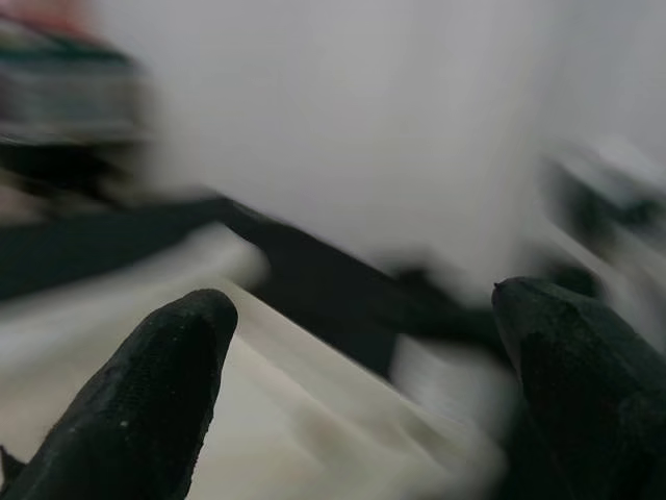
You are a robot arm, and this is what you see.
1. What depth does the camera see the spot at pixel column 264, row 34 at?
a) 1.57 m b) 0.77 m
b
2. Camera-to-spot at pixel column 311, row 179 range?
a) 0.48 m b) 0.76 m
b
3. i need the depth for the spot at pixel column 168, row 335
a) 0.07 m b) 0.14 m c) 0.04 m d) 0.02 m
a
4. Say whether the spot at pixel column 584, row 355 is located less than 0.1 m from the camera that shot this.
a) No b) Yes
b
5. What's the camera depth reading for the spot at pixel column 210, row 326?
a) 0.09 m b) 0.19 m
a
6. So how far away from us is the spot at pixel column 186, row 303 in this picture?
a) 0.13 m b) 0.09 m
b
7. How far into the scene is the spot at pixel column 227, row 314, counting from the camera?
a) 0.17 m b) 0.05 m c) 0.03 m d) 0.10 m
d
